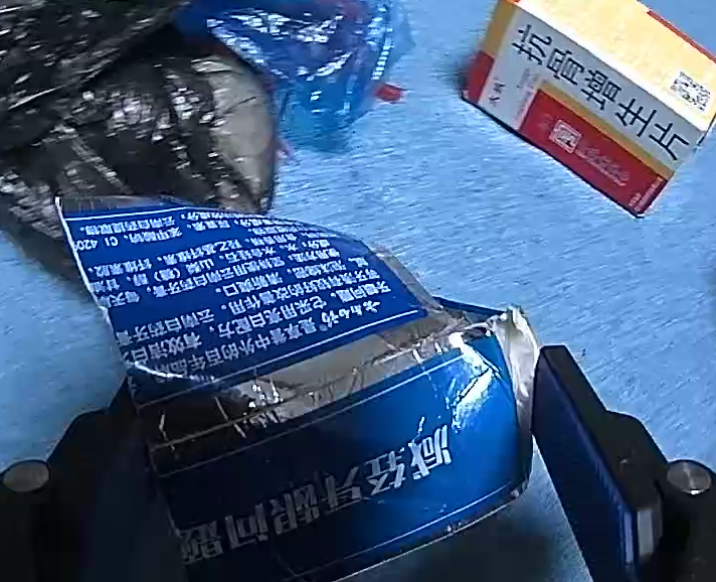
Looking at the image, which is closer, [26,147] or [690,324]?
[26,147]

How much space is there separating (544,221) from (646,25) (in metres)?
0.079

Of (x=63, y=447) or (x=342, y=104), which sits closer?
(x=63, y=447)

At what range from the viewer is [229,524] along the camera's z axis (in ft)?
0.299

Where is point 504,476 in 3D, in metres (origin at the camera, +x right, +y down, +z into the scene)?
(0.026, 0.034, 0.107)

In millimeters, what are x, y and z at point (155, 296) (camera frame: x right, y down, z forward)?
(-34, 2, 99)

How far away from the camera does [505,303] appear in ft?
0.587

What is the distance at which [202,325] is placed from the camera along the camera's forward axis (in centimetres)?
9.9

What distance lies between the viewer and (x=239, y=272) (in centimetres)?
10.7

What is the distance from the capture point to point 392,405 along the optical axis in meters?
0.100

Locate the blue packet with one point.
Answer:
(323, 412)

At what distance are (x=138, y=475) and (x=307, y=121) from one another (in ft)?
0.404

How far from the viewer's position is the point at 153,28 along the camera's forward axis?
0.138m

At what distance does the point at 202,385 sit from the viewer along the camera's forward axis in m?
0.093

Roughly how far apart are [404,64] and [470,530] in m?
0.171

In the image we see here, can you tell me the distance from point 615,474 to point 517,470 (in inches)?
1.22

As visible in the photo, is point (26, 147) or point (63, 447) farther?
point (26, 147)

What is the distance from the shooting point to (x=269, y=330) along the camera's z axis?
101 millimetres
